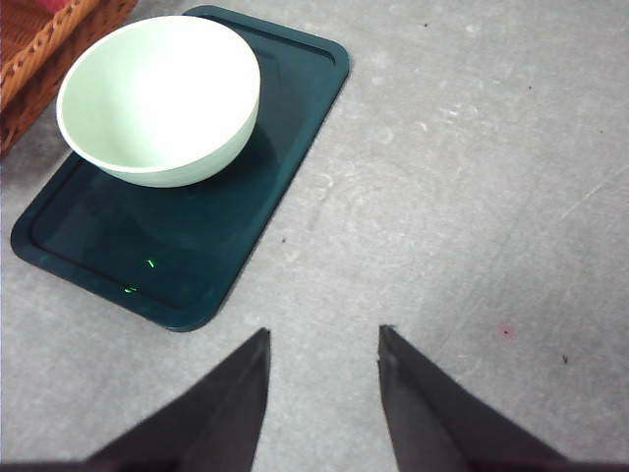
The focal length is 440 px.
How far away from the viewer does the point at <105, 119> sit? Use a full sentence.
=> The point at <105, 119> appears at a camera distance of 31.5 cm.
Is the point at <34, 185> nearer the camera than the point at <367, 409>, or is it the reverse? Use a full sentence.
=> Weighing the point at <34, 185> against the point at <367, 409> for camera distance, the nearer is the point at <367, 409>.
Estimate depth: the point at <57, 251>. Use a full sentence.
=> Looking through the camera, the point at <57, 251> is about 31.2 cm away.
Estimate the camera's range to the point at <338, 202>. Use a full sentence.
=> From where the picture was taken, the point at <338, 202> is about 32.7 cm away.
Estimate the true distance between the point at <57, 251> and the point at <255, 101>. Use a full sentence.
=> In the real scene, the point at <57, 251> and the point at <255, 101> are separated by 17.4 cm, point to point.
